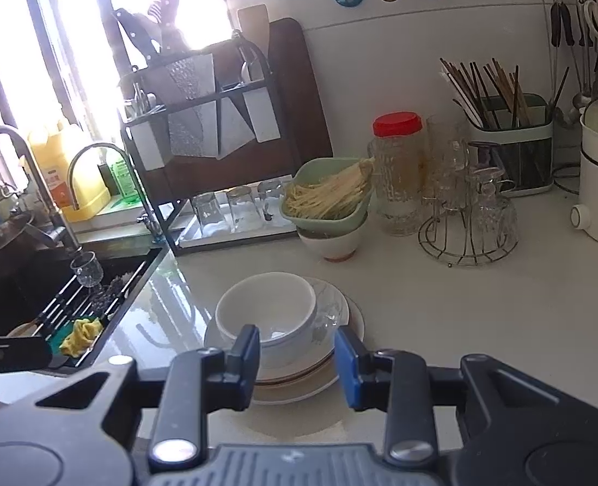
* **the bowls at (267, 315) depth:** 51 cm
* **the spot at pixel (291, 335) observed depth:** 41 cm
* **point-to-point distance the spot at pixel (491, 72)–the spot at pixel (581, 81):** 20 cm
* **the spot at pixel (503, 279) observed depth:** 52 cm
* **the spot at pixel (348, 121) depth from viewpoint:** 77 cm
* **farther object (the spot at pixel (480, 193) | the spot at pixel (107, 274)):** the spot at pixel (107, 274)
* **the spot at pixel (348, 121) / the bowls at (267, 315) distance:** 45 cm
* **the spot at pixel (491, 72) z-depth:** 61 cm
